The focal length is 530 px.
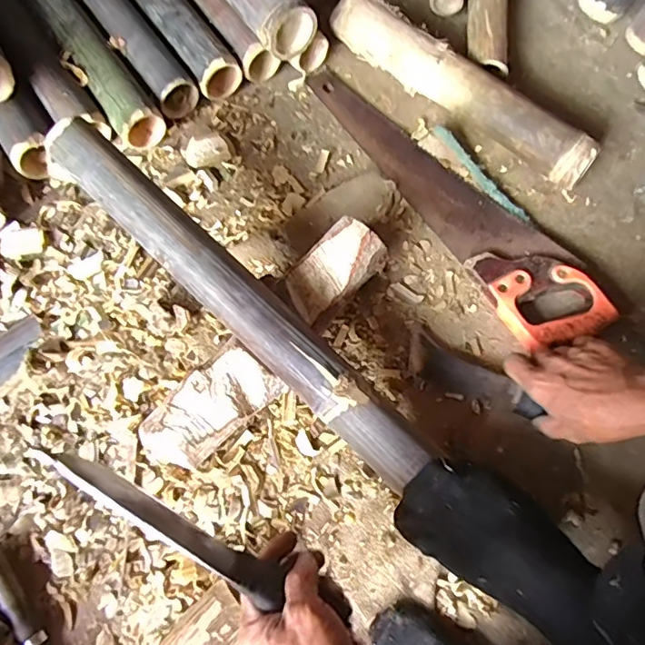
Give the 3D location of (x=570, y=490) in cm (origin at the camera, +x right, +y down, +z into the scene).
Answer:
(26.2, 17.7, 56.3)

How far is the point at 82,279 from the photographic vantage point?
2.138 feet

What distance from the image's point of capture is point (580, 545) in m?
0.549

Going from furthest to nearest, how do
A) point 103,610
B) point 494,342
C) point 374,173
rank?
point 374,173 > point 494,342 > point 103,610

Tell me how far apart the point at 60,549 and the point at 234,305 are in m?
0.308

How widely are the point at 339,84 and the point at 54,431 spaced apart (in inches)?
22.97

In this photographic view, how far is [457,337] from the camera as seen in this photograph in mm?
631

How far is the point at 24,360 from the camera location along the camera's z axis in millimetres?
598

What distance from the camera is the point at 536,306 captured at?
640 mm

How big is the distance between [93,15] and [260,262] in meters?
0.446

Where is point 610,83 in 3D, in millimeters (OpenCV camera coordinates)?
(409, -339, 754)

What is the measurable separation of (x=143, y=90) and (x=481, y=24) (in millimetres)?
464

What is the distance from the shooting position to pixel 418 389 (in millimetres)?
607

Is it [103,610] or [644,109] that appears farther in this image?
[644,109]

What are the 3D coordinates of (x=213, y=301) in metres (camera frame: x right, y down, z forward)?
(-0.111, -0.022, 0.539)

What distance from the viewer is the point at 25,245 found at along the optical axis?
65.9 centimetres

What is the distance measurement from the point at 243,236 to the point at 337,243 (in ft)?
0.465

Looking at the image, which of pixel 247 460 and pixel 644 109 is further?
pixel 644 109

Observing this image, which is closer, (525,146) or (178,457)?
(178,457)

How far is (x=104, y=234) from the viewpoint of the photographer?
675mm

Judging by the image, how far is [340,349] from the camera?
0.621 meters

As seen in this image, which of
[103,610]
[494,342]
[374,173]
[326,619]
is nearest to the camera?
[326,619]

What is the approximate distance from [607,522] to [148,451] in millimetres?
484
